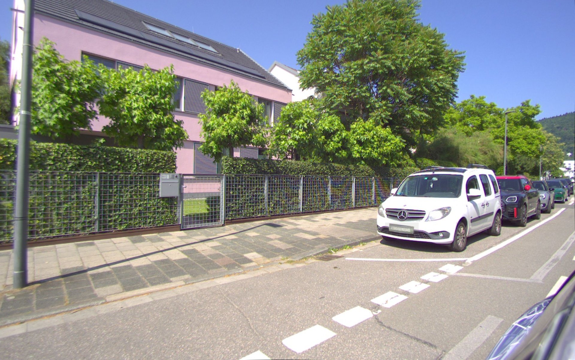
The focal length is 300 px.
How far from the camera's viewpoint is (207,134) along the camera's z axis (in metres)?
8.57

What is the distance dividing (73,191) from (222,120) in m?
3.88

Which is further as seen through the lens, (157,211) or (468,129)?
(468,129)

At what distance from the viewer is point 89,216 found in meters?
6.23

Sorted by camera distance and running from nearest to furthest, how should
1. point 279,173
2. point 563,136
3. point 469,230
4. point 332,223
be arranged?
point 469,230, point 332,223, point 279,173, point 563,136

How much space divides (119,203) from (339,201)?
7.58m

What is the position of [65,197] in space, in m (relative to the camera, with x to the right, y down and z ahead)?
(-4.35, 0.40, 5.93)

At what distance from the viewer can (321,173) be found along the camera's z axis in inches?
425

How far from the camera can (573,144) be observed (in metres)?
51.1

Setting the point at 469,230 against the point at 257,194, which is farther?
the point at 257,194

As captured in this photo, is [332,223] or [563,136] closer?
[332,223]

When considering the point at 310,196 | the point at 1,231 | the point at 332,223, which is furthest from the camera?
the point at 310,196

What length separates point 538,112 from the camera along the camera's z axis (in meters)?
27.0

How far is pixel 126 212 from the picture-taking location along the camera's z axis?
6586 millimetres

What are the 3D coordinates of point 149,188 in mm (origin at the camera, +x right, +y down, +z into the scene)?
(-3126, 275, 6935)

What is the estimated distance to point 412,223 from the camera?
6146 mm

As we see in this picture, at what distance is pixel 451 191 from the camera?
783 centimetres

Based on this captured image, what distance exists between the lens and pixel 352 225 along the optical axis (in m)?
8.72

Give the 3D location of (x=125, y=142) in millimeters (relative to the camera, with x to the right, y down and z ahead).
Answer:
(-3961, -818, 7427)

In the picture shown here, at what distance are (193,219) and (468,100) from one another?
30.6 meters

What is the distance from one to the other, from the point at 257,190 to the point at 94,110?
4553mm

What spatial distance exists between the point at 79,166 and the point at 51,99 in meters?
1.32

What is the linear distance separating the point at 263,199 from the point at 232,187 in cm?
116
